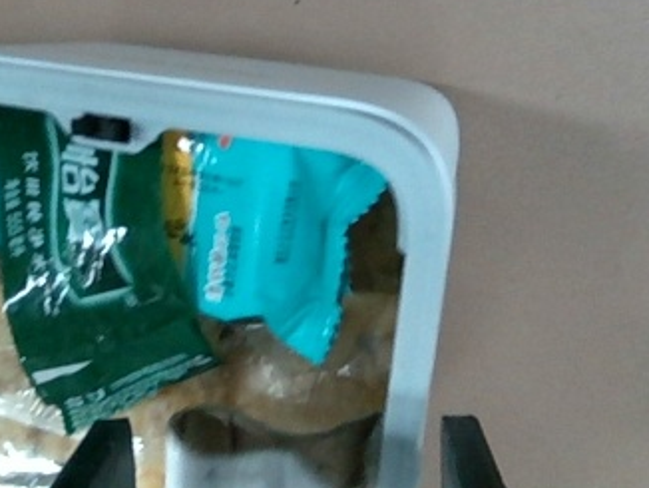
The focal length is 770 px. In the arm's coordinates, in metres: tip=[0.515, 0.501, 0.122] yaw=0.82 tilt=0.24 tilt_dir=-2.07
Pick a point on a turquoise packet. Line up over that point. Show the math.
Turquoise packet: pixel (283, 247)
Going straight down, the gripper lands at: (312, 401)
Error right in the image ≈ -0.002 m
Error up in the image ≈ 0.042 m
Image right, in the arm's axes = (cos(yaw), sin(yaw)) = (cos(0.82), sin(0.82)) = (0.682, 0.731)
Image up, in the arm's axes = (-sin(yaw), cos(yaw)) = (-0.731, 0.682)
Move = error right · image right + error up · image up = -0.002 · (0.682, 0.731) + 0.042 · (-0.731, 0.682) = (-0.032, 0.027) m
Target = tip + move = (0.515, 0.501) + (-0.032, 0.027) = (0.483, 0.528) m
Length of the move = √((-0.032)² + 0.027²) = 0.042 m
Lined up already (within 0.02 m)? 0.042 ≥ 0.02, so no
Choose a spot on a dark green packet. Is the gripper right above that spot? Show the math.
Dark green packet: pixel (84, 287)
Going straight down, the gripper lands at: (312, 401)
Error right in the image ≈ -0.054 m
Error up in the image ≈ 0.028 m
Image right, in the arm's axes = (cos(yaw), sin(yaw)) = (cos(0.82), sin(0.82)) = (0.682, 0.731)
Image up, in the arm's axes = (-sin(yaw), cos(yaw)) = (-0.731, 0.682)
Move = error right · image right + error up · image up = -0.054 · (0.682, 0.731) + 0.028 · (-0.731, 0.682) = (-0.057, -0.020) m
Target = tip + move = (0.515, 0.501) + (-0.057, -0.020) = (0.458, 0.481) m
Length of the move = √((-0.057)² + (-0.020)²) = 0.060 m
Lined up (within 0.02 m)? 0.060 ≥ 0.02, so no
